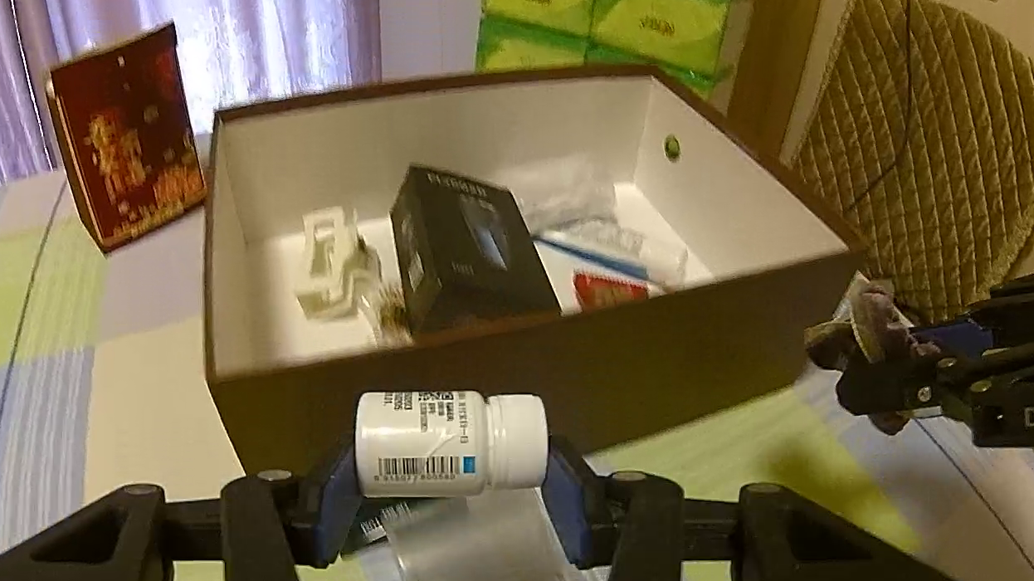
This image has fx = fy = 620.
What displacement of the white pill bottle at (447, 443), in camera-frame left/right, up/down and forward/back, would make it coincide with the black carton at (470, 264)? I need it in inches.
right 0.4in, up 2.1in, forward 8.5in

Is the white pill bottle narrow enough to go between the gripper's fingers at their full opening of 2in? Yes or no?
yes

